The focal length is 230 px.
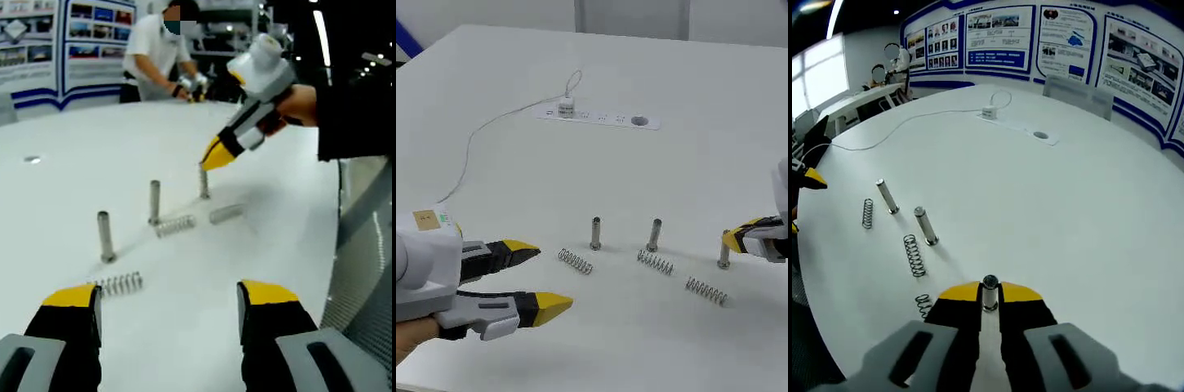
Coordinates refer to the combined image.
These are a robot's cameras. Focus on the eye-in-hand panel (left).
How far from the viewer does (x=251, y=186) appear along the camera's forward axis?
42.5cm

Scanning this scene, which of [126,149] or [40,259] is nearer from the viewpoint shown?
[40,259]

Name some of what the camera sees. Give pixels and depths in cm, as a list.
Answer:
- person (156, 57): 125.6 cm

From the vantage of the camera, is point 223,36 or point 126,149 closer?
point 126,149

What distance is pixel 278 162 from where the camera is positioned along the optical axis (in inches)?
22.42

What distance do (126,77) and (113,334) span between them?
163.4cm

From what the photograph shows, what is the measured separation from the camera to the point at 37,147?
0.51 metres

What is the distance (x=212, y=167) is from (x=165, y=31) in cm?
131.9

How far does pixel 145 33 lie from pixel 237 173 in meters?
1.19

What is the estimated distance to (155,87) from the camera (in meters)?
1.38

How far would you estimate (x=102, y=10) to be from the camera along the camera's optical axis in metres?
1.71

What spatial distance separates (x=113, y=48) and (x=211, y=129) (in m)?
2.11

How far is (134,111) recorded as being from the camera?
1.05 m

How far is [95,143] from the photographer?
1.819 ft

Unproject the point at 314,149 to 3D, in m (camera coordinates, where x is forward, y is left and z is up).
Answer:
(0.755, -0.434, 0.160)

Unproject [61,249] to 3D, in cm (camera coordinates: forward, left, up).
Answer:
(22.5, 14.9, -6.4)

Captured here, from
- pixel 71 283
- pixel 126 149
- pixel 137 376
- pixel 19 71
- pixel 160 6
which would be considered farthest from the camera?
pixel 160 6

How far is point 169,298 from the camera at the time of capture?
199 mm
